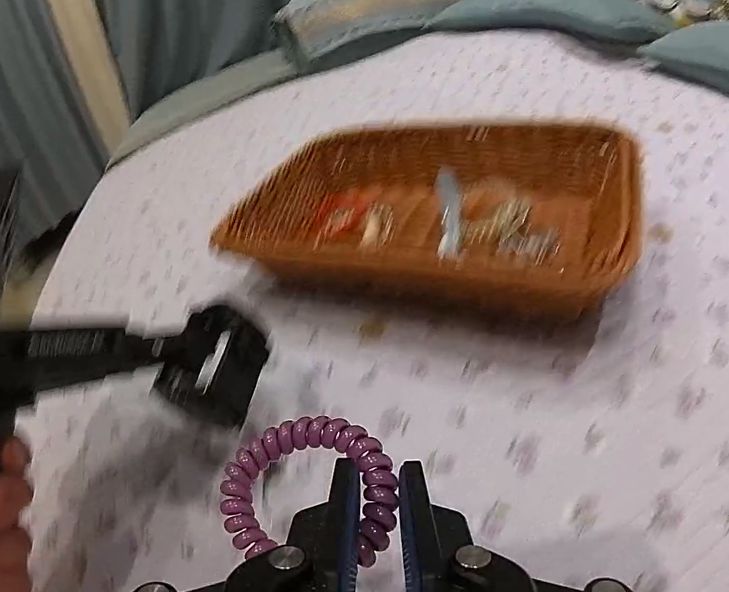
From the viewpoint of this photo, the surface at (119,239) is 20.6 in away.
The distance from the camera to the surface at (108,482) is 8.8 in.
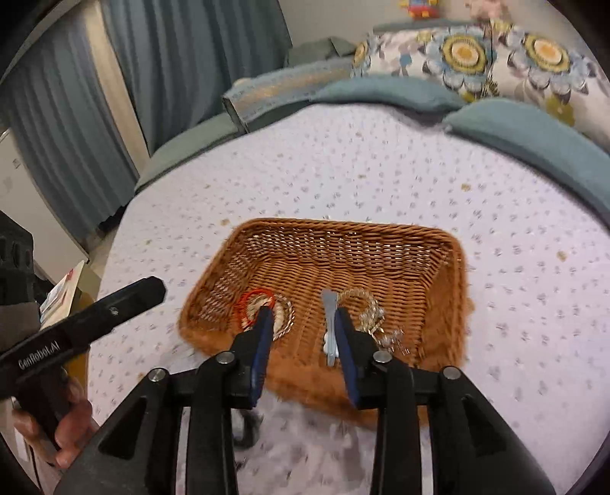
From the viewpoint of this photo, the surface at (195,139) is 49.4 in away.
The distance from the camera to the surface at (363,369) is 2.9 in.
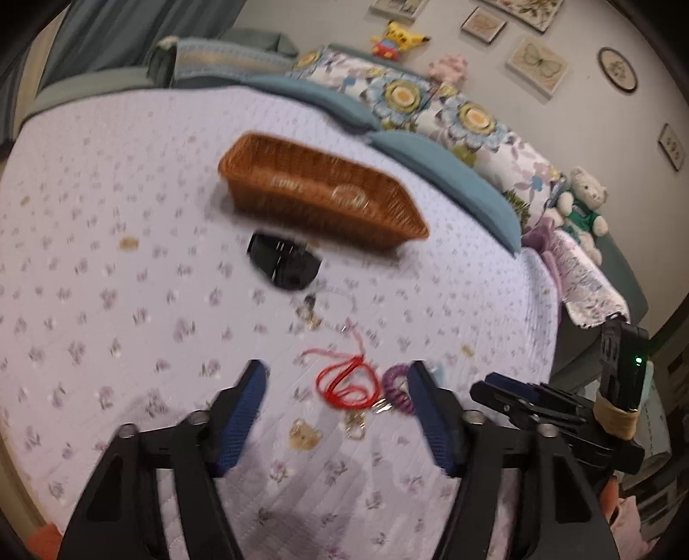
From the viewpoint of this photo, the surface at (187,320) is 7.0 in away.
The distance from the camera to the surface at (343,210) is 11.5 in.
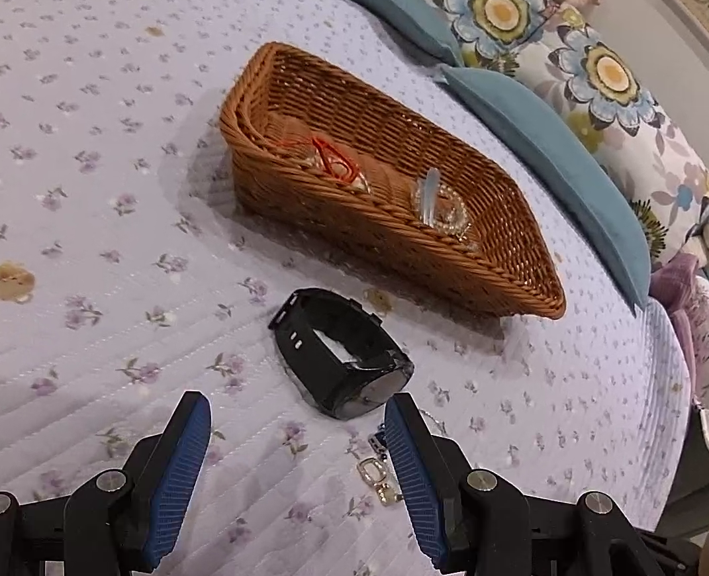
From the viewpoint of this photo, the surface at (435,486) is 3.0 in away.
The distance from the camera to the surface at (46,135) is 6.9 in.
